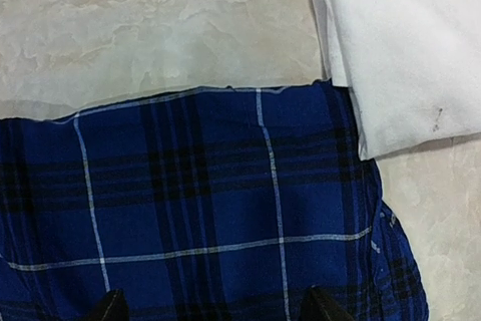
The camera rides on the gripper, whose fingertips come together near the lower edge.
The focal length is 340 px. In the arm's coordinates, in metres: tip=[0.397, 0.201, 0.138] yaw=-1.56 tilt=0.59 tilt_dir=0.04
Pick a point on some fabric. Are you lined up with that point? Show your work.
Fabric: at (210, 203)
Going straight down, the gripper lands at: (217, 241)
Offset right in the image ≈ -0.004 m
Offset up in the image ≈ 0.025 m
Image right, in the arm's axes = (cos(yaw), sin(yaw)) = (cos(-1.56), sin(-1.56)) = (0.011, -1.000)
Image up, in the arm's axes = (-sin(yaw), cos(yaw)) = (1.000, 0.011)
Move = offset right × image right + offset up × image up = -0.004 × (0.011, -1.000) + 0.025 × (1.000, 0.011) = (0.025, 0.004) m
New position = tip + move = (0.397, 0.201) + (0.025, 0.004) = (0.422, 0.205) m
Length of the move = √(0.025² + 0.004²) = 0.025 m
Lined up (within 0.02 m)? 0.025 ≥ 0.02, so no
